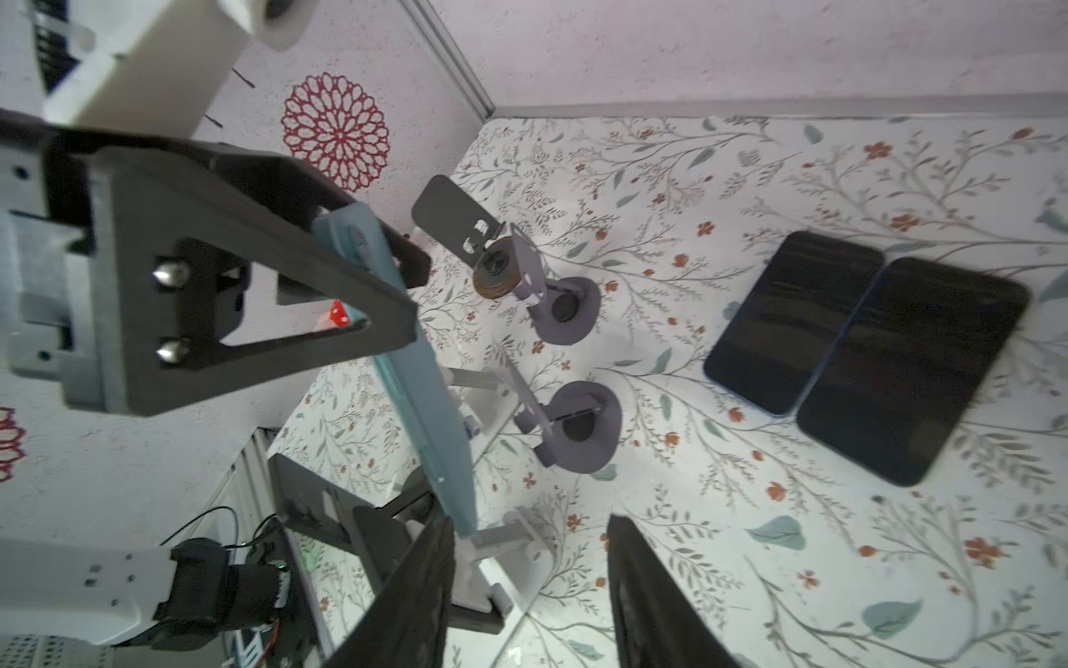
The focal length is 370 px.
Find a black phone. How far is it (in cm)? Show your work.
Position in the image: (914, 355)
Edges: (852, 458), (965, 269)
Size in pixels = sqrt((965 - 852)**2 + (458 - 269)**2) = 220 px
Real size ~ 14.5 cm
Distance = focal length * real size / size in pixels = 370 * 14.5 / 220 = 24.4 cm
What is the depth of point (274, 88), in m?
0.560
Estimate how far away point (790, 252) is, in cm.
32.1
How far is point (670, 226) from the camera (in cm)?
40.7
